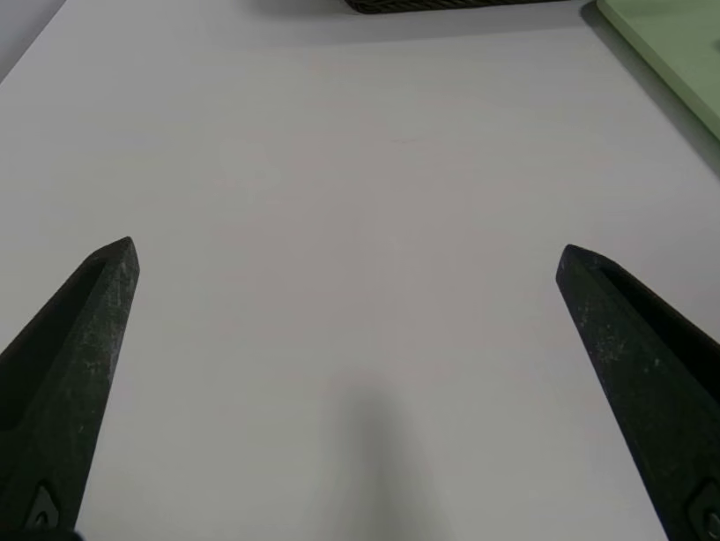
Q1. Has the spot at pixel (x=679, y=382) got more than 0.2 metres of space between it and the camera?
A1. No

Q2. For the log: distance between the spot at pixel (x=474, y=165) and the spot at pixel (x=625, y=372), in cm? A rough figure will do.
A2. 20 centimetres

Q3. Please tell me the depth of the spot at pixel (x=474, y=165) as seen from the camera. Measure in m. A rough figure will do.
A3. 0.29 metres

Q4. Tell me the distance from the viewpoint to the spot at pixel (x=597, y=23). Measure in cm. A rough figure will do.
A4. 41 centimetres

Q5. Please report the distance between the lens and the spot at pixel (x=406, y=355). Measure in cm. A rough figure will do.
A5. 21 centimetres

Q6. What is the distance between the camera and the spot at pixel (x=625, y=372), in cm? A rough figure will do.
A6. 10 centimetres

